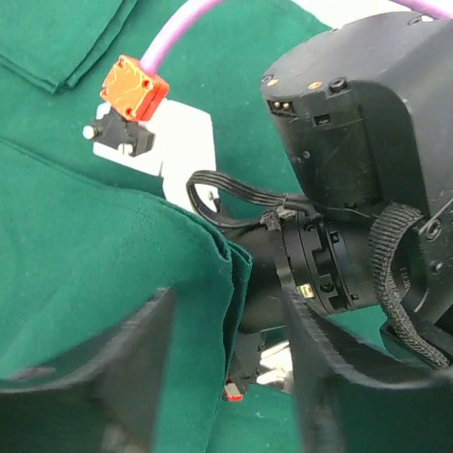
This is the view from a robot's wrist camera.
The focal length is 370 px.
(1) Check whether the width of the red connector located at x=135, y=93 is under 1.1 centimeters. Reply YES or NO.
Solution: NO
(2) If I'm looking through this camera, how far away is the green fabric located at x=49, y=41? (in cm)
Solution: 25.4
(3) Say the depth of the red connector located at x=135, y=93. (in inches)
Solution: 6.1
